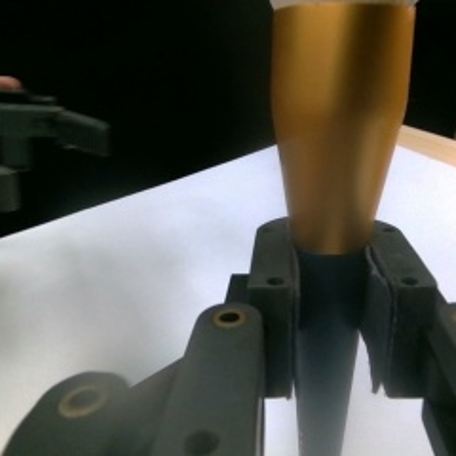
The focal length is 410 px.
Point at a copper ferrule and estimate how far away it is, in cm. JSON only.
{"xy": [341, 42], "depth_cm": 6.5}
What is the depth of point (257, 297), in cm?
7.4
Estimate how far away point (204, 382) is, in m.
0.054
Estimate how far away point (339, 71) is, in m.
0.067
